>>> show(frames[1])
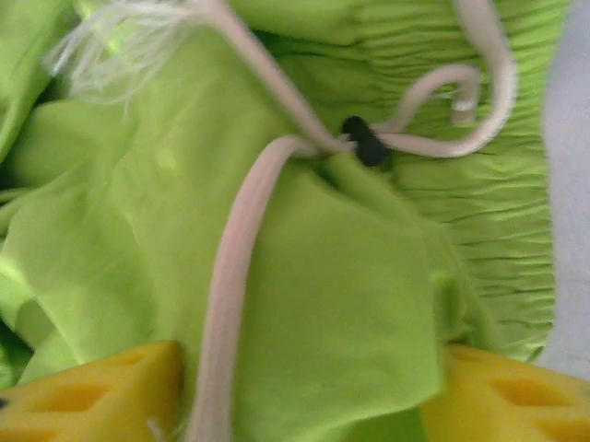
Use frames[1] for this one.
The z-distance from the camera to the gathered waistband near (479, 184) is 9.6 centimetres.
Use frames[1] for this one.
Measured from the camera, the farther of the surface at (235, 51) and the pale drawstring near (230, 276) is the surface at (235, 51).
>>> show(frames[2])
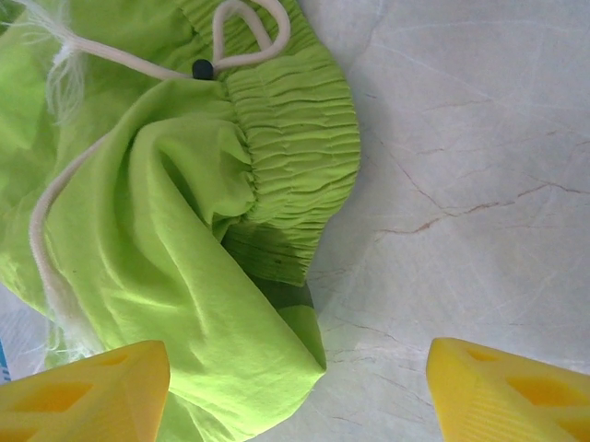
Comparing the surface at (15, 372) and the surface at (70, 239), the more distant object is the surface at (15, 372).
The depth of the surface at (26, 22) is 17.1 centimetres.
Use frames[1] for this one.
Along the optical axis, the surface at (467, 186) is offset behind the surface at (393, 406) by 2.9 centimetres.
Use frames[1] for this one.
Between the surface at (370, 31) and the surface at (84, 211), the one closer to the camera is the surface at (370, 31).
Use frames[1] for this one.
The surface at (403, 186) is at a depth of 10.1 centimetres.
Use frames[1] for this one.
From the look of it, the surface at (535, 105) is 9.8 centimetres from the camera.
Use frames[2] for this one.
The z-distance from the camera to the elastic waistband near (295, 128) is 13.6 centimetres.
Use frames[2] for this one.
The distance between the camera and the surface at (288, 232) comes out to 15.7 centimetres.
